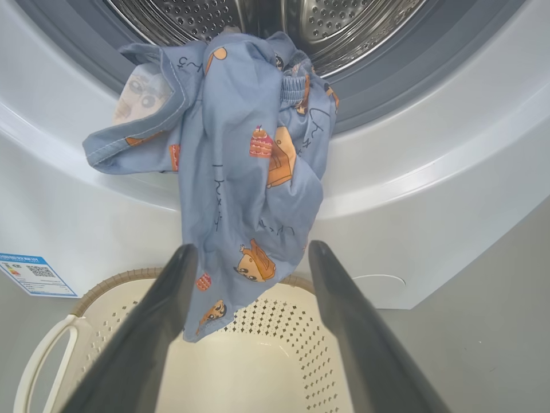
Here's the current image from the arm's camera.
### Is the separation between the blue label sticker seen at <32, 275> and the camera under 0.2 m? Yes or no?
no

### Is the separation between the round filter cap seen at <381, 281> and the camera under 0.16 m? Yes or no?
no

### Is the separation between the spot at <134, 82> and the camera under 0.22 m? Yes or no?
yes

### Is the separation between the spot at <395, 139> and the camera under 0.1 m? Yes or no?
no

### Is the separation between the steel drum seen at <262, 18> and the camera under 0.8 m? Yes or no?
yes

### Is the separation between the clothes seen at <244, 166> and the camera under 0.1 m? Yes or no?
no

